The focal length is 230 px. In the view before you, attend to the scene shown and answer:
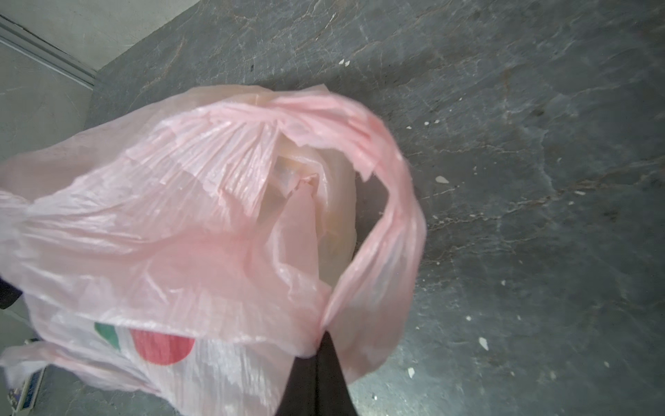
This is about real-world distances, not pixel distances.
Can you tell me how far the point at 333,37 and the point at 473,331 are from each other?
281 millimetres

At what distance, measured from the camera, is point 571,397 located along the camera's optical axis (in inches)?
5.06

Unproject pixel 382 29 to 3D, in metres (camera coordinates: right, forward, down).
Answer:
(0.064, 0.227, -0.163)

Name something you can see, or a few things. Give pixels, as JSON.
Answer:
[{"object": "twisted loop handle", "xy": [389, 216]}]

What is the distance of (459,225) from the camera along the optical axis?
16.7 centimetres

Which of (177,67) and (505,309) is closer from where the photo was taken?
(505,309)

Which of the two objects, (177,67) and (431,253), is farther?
(177,67)

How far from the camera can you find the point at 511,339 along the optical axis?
144mm

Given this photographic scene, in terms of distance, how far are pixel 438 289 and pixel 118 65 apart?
28.22 inches

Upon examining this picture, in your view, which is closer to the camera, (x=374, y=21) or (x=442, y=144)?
(x=442, y=144)

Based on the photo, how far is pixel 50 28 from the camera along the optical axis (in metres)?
0.495

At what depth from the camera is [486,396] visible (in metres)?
0.144

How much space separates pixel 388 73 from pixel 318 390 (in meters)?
0.231

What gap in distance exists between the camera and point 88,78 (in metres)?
0.601

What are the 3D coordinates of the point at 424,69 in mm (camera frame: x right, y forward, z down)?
(92, 201, -112)

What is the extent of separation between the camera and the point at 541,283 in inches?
5.61

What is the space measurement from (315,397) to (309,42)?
304mm

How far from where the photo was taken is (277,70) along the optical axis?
281mm
